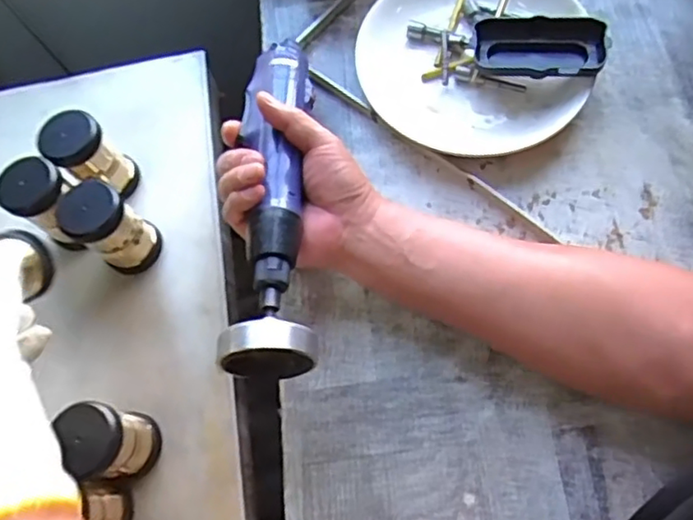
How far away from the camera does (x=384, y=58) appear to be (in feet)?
1.765

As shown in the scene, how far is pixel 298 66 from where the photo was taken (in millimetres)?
505

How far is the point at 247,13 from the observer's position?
28.25 inches

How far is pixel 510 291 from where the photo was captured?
420 millimetres

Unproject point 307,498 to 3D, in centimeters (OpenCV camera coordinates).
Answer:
(-2.6, 16.3, 45.1)

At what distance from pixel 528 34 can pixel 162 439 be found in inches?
17.01

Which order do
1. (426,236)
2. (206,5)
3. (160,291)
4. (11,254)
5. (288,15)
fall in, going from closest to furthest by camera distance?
1. (11,254)
2. (426,236)
3. (160,291)
4. (288,15)
5. (206,5)

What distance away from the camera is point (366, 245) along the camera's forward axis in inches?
17.62

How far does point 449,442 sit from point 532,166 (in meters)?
0.227

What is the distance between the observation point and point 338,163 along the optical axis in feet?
1.483

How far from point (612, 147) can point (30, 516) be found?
18.51 inches

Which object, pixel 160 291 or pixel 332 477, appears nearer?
pixel 332 477

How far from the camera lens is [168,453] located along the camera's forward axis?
47.7 centimetres

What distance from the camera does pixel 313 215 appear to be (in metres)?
0.457

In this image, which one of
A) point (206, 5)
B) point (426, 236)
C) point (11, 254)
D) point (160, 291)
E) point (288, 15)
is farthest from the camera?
point (206, 5)

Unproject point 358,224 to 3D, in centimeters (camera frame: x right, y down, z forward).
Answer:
(0.9, -2.6, 44.9)

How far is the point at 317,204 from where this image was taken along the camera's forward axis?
45.8 cm

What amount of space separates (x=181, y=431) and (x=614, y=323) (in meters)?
0.316

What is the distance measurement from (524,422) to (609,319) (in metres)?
0.101

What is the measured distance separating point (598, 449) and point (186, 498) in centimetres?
29.2

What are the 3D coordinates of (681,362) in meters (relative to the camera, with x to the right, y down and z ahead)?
(0.208, 0.064, 0.378)

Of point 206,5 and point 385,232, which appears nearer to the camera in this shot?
point 385,232

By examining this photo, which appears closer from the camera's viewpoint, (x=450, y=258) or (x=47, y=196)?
(x=450, y=258)
